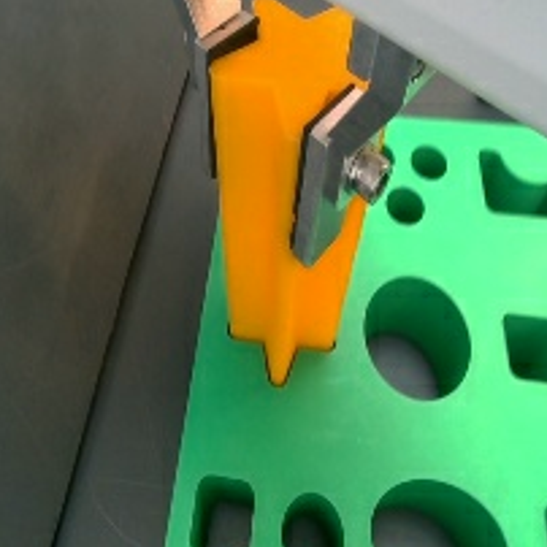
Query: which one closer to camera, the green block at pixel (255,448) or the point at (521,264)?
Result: the green block at pixel (255,448)
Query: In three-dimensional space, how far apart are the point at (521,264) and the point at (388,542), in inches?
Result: 5.2 in
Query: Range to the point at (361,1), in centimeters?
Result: 7.9 cm
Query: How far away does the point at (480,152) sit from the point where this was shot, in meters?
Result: 0.274 m
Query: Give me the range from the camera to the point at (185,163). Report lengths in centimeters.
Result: 33.8 cm
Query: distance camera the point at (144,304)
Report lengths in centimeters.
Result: 28.8 cm
